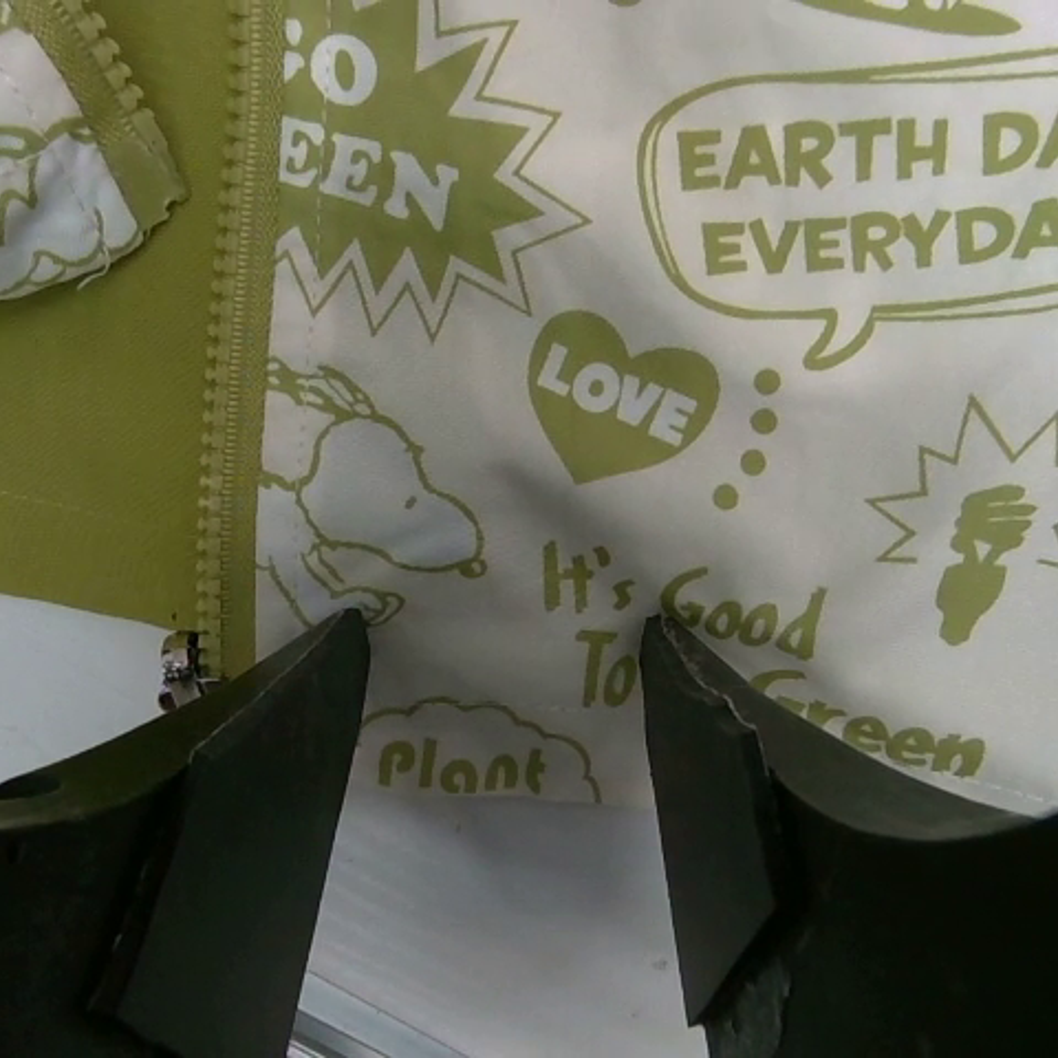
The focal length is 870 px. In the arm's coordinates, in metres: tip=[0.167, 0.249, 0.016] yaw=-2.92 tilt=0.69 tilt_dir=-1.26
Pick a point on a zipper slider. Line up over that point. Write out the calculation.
Zipper slider: at (181, 673)
Where the gripper would land: (501, 638)
Error right in the image ≈ -0.056 m
Error up in the image ≈ -0.007 m
Image right, in the arm's axes = (cos(yaw), sin(yaw)) = (cos(-2.92), sin(-2.92)) = (-0.976, -0.220)
Image up, in the arm's axes = (-sin(yaw), cos(yaw)) = (0.220, -0.976)
Move = error right · image right + error up · image up = -0.056 · (-0.976, -0.220) + (-0.007) · (0.220, -0.976) = (0.053, 0.019) m
Target = tip + move = (0.167, 0.249) + (0.053, 0.019) = (0.220, 0.268) m
Distance to move = √(0.053² + 0.019²) = 0.056 m
Lined up to begin with (within 0.02 m)? 0.056 ≥ 0.02, so no
